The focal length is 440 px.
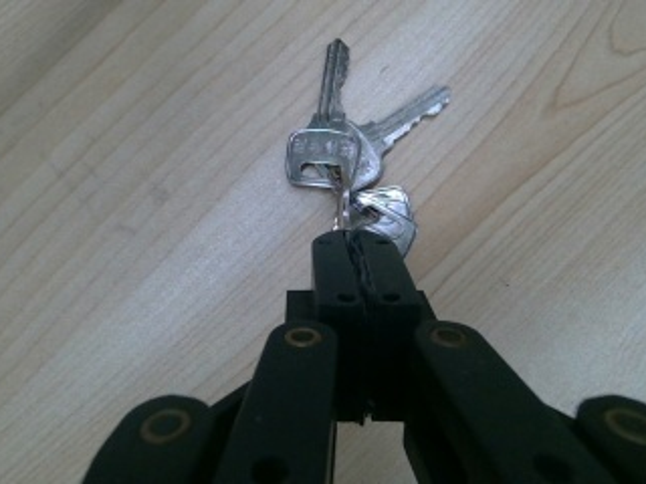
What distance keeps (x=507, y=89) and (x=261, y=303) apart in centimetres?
10.8

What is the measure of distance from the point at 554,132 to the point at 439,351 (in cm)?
11.0

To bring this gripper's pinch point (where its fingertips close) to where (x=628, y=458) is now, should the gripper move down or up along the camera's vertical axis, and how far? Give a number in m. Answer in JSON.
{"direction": "down", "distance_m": 0.017}

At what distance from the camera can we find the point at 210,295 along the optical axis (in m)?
0.14

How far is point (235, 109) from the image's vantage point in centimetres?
14.6

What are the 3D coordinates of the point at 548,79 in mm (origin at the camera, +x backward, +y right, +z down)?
(-148, 75, -54)

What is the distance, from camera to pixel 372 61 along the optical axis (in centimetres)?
14.8

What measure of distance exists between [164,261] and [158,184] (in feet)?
0.08

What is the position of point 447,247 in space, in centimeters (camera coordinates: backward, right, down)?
(-14.4, 4.0, 0.2)

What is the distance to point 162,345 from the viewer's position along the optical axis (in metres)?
0.14

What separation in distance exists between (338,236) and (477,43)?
89 millimetres

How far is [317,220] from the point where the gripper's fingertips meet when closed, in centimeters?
3.4

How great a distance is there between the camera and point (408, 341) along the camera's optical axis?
79 mm

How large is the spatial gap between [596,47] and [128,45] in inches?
6.24

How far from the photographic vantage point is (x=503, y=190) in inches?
5.72

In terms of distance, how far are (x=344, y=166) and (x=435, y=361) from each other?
0.287ft

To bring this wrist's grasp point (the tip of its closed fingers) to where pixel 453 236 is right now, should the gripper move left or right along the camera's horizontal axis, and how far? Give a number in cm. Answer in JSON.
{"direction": "right", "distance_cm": 3.7}

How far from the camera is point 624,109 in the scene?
0.485 feet

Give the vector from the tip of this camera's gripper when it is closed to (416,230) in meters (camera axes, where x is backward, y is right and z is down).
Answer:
(-0.029, 0.025, -0.011)

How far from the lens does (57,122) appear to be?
0.475 ft

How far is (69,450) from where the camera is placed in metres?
0.14

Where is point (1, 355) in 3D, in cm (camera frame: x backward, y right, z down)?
(-13.9, -10.6, 3.8)
